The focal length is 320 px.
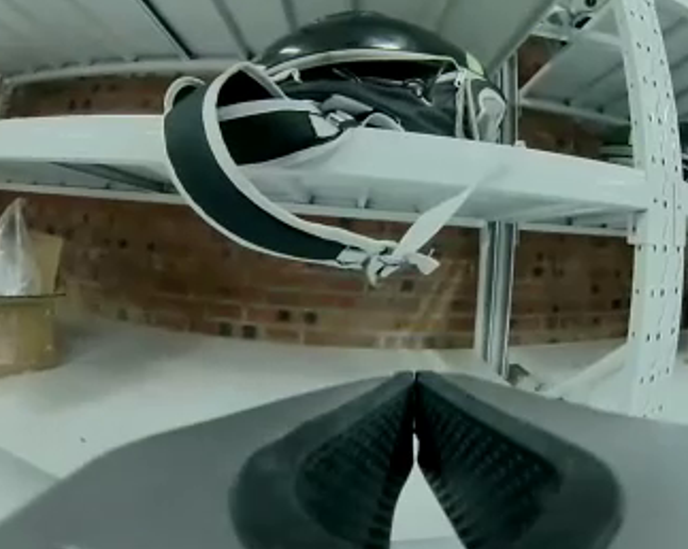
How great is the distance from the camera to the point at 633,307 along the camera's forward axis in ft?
1.048

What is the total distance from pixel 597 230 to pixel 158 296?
4.834 ft

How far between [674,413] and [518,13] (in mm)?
905

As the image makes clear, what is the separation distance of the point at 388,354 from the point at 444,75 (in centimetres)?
72.9

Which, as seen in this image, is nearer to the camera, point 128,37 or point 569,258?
point 128,37

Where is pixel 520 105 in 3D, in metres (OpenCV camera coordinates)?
(0.561, -0.541, 0.835)

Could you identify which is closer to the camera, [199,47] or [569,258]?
[199,47]

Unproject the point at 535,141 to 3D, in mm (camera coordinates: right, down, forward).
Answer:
(649, -446, 905)

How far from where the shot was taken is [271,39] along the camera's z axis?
0.740m

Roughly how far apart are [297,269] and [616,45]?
1073 mm

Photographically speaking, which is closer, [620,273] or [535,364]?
[535,364]

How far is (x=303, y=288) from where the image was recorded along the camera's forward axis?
98.9 cm

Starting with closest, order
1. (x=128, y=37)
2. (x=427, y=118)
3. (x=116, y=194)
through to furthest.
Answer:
(x=427, y=118) < (x=128, y=37) < (x=116, y=194)

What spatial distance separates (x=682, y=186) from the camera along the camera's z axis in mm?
291

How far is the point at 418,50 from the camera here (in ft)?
1.070

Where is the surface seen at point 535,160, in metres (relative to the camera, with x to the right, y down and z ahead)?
(0.203, -0.118, 0.287)

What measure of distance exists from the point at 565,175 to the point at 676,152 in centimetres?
23.6

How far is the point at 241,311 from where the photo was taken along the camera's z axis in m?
1.004

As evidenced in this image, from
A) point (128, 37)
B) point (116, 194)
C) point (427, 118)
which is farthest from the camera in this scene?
point (116, 194)

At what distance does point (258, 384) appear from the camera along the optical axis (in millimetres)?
692

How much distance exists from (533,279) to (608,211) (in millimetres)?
700

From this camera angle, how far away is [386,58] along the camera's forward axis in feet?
1.012

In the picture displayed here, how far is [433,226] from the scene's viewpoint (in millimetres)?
259
